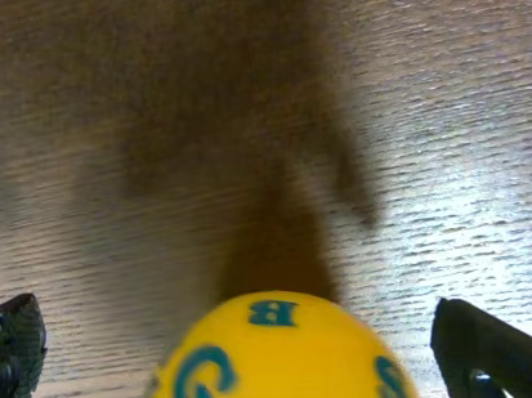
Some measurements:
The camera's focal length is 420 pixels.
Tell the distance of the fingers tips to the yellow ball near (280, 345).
0.8 inches
